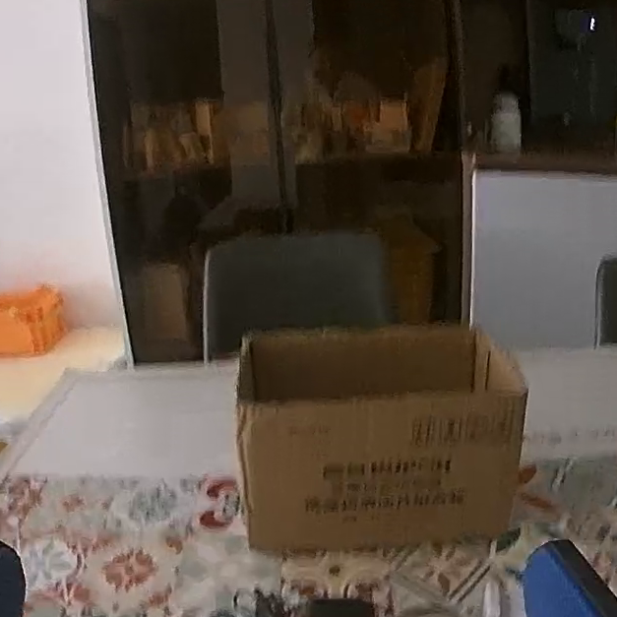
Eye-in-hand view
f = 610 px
The distance from the camera to the brown cardboard box seen at (x=370, y=439) comes out to 18.0 inches.
The brown cardboard box seen at (x=370, y=439) is roughly 8.8 inches across.
